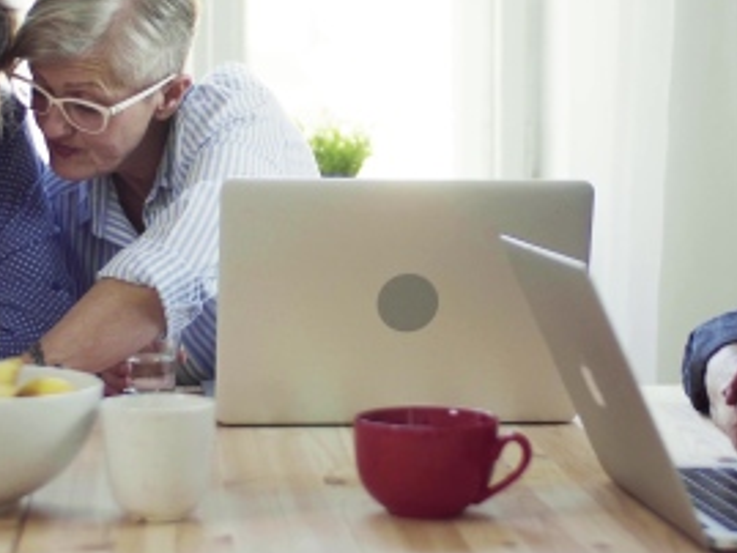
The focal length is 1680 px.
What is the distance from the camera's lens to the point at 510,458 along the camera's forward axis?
1523 mm

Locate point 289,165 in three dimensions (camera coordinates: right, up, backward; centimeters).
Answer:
(-10, 14, -218)

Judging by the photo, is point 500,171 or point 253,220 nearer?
point 253,220

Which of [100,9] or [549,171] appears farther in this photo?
[549,171]

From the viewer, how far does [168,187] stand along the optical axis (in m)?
2.15

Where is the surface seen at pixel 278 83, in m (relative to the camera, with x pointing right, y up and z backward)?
(-0.21, 0.44, -3.83)

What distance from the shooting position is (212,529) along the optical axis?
3.98 ft

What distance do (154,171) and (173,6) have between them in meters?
0.23

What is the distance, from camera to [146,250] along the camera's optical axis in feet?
6.26

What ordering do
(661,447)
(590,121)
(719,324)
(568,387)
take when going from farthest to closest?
(590,121), (719,324), (568,387), (661,447)

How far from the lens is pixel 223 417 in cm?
162

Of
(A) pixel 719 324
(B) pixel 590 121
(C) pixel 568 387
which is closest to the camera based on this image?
(C) pixel 568 387

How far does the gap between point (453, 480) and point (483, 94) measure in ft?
8.96

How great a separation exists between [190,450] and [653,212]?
2.22 meters

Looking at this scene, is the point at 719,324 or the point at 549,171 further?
the point at 549,171

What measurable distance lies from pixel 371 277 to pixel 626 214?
1.85 m

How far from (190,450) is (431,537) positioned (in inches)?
7.2

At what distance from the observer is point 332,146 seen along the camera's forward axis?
349cm

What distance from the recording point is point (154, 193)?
2.15m

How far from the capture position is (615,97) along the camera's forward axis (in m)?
3.31

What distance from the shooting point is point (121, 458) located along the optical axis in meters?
1.21

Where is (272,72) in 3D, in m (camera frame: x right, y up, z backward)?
(-0.22, 0.47, -3.82)

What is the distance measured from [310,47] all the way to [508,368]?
7.60 ft
